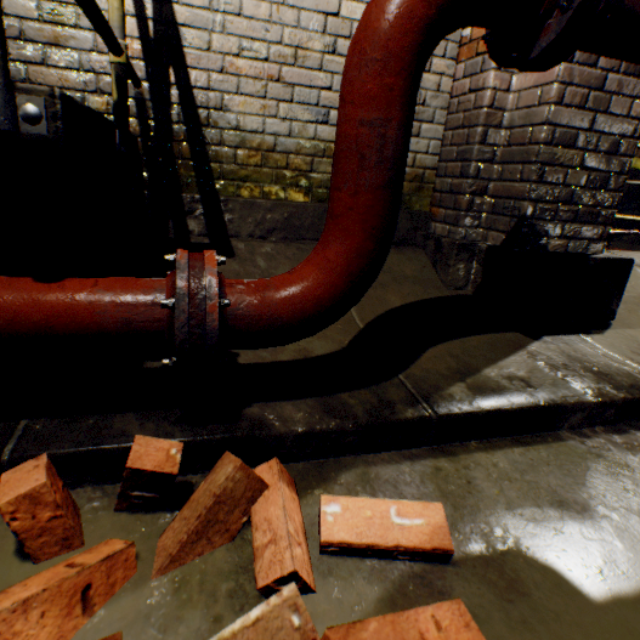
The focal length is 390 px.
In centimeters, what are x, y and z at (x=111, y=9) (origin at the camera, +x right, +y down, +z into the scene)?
(-76, -113, 133)

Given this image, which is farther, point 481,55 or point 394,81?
point 481,55

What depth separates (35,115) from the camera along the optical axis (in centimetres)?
78

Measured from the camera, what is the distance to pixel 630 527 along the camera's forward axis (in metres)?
1.17

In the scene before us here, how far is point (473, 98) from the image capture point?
2.21 m

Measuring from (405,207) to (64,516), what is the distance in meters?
2.44

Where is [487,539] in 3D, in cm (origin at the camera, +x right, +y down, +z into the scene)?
(43, 57, 107)

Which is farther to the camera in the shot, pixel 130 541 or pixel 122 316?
pixel 122 316

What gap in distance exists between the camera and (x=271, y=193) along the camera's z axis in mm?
2341

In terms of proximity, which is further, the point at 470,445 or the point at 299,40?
the point at 299,40

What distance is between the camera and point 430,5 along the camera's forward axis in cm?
95

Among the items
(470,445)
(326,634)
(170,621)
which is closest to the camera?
(326,634)

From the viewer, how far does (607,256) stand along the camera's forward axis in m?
2.27

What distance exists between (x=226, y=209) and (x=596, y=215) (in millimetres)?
2126

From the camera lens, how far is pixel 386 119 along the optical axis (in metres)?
1.02

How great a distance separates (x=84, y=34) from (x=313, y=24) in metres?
1.18

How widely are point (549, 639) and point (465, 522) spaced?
285 mm

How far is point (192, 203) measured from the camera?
6.96 feet

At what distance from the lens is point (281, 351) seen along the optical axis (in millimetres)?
1621

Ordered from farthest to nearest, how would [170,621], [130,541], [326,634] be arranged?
1. [130,541]
2. [170,621]
3. [326,634]

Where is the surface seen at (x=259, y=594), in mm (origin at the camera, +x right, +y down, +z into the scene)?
(-133, 585, 857)

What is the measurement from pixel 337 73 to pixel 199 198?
42.7 inches

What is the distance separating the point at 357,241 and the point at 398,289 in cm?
117
